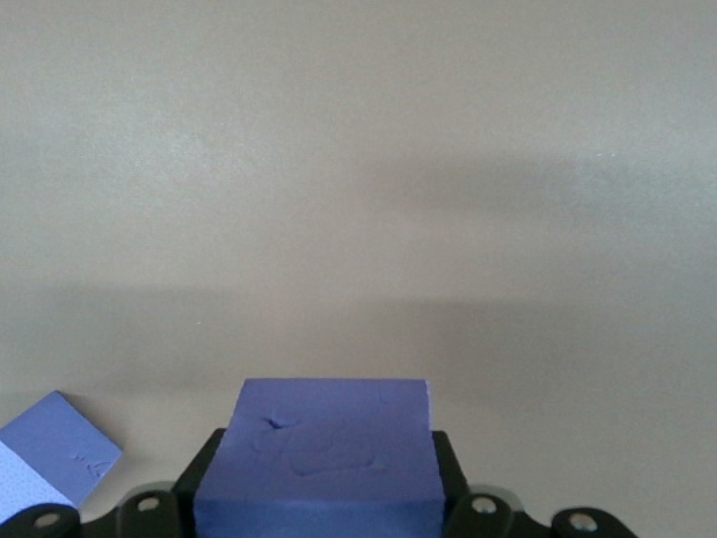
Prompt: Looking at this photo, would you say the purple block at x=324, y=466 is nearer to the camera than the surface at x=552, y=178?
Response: Yes

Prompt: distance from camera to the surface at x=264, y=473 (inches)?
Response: 4.8 inches

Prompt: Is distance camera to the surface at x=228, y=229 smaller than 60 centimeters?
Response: Yes

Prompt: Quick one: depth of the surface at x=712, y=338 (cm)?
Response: 33.3 centimeters

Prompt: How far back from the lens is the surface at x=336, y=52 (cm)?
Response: 29.8 centimeters

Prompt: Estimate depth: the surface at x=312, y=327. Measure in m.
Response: 0.328 meters

